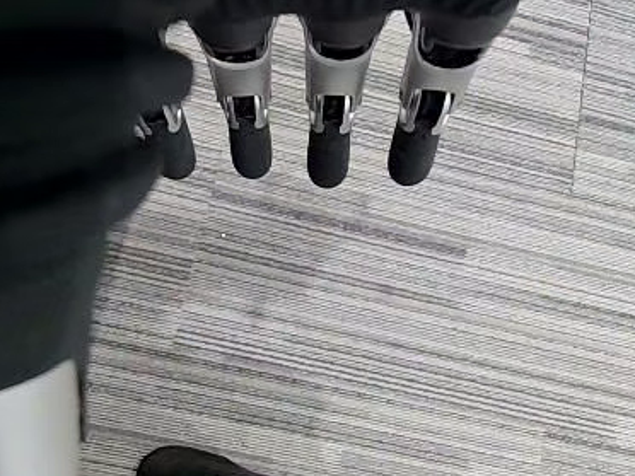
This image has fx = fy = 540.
How far do you reckon the spot at pixel (613, 367) is from the spot at pixel (584, 297) (cm)? A rough figure will do. Spell it out.
Answer:
Nine centimetres
Along the viewing direction, how far away is the spot at pixel (550, 220) (cm)? A rough figure will do. Spell it out.
Answer:
Seventy centimetres
What's the camera's distance to the spot at pixel (613, 367) (cm)? A rough figure will do. Spell it out.
Answer:
Sixty-six centimetres
How far into the scene is the spot at pixel (584, 297), counting from the camera (cm)? A rough figure will do. Spell it out.
Answer:
Sixty-eight centimetres
Quick check: how far is the spot at pixel (345, 34) from the spot at pixel (241, 284) (cm)? A rough figure will do. Spell it out.
Answer:
Fifty-one centimetres
What's the z-distance of the spot at pixel (376, 372) from the camera (cm)? A rough figure will do. Spell it out.
Answer:
Sixty-one centimetres
How far does the spot at pixel (241, 284) lie from the point of view of this shot (cm)? A rough figure will do. Spell it out.
Answer:
Sixty-two centimetres
How far is it from the spot at pixel (468, 280) over to the spot at pixel (550, 220) (cm)? A rough figure will do. Spell it out.
Answer:
Fourteen centimetres
